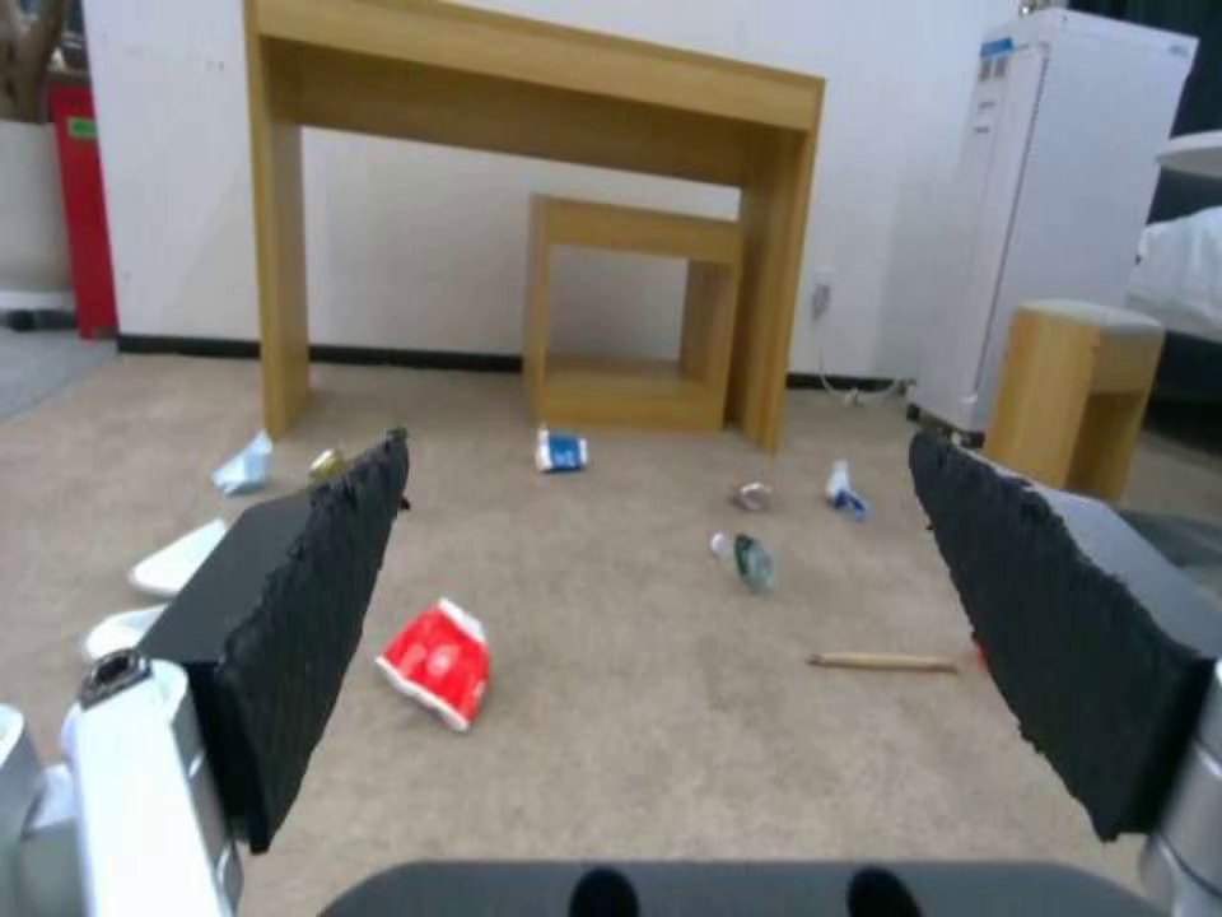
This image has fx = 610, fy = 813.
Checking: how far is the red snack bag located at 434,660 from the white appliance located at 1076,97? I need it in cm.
About 215.4 centimeters.
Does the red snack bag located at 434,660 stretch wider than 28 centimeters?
No.
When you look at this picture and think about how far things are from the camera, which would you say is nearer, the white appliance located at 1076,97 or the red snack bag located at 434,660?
the red snack bag
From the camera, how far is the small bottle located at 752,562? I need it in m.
Close to 1.090 meters.
